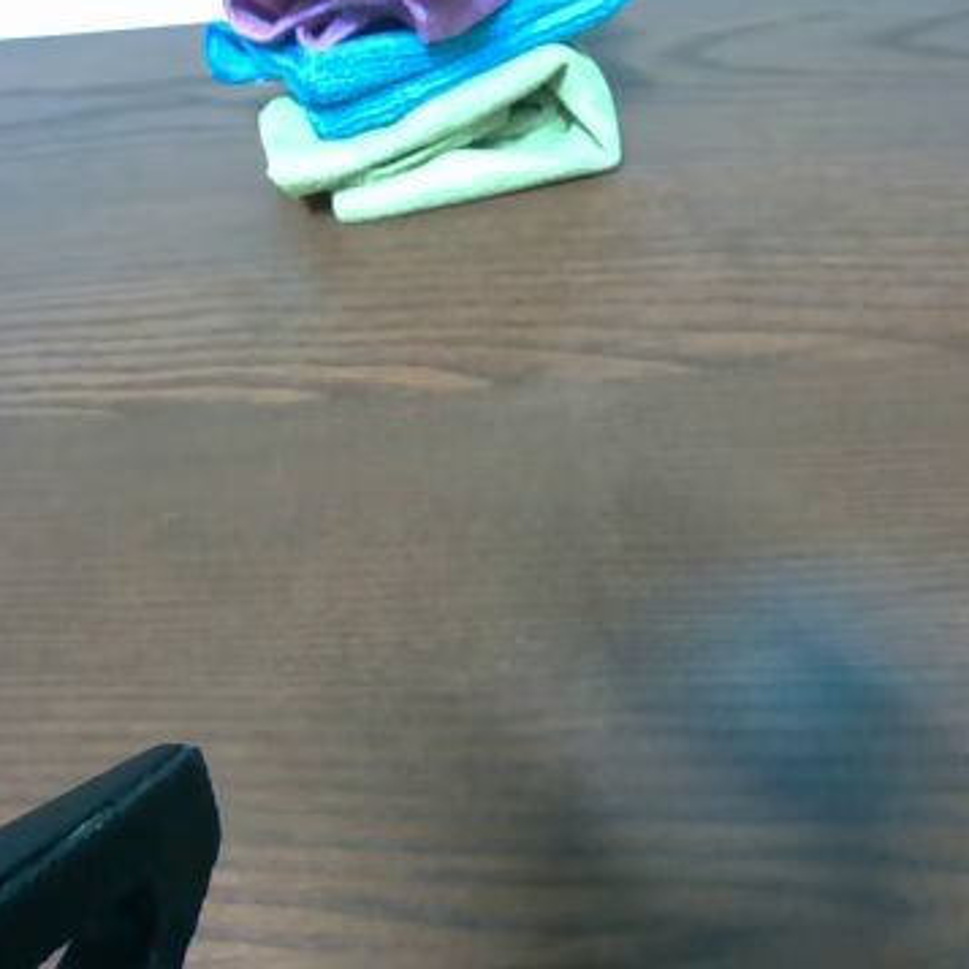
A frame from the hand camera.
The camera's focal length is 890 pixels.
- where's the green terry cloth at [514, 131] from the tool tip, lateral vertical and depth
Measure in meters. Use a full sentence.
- To bring the fingertips to the green terry cloth, the gripper must move 0.042 meters left, 0.040 meters up and 0.349 meters forward.
